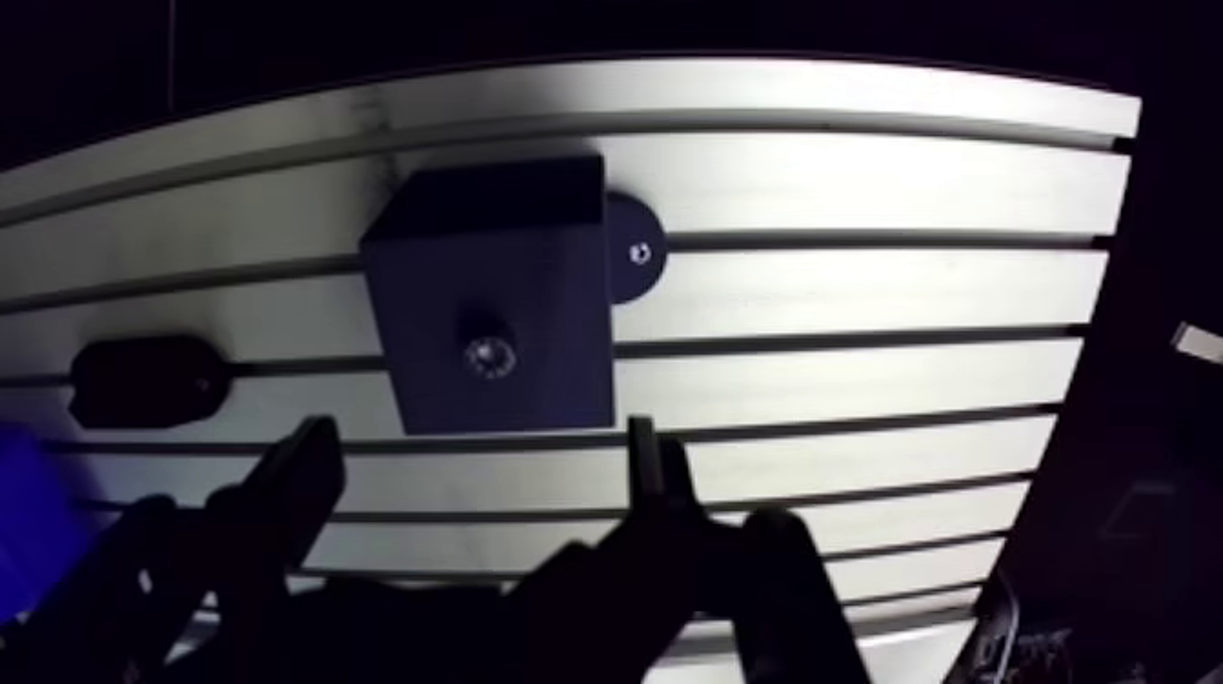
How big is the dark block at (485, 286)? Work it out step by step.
True span ~ 9.4 cm
Edges: (479, 167), (493, 429)
Span in the image = sqrt((493 - 479)**2 + (429 - 167)**2) = 262 px
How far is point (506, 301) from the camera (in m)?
0.211
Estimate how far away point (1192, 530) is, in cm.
193.3
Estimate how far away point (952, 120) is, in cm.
25.1
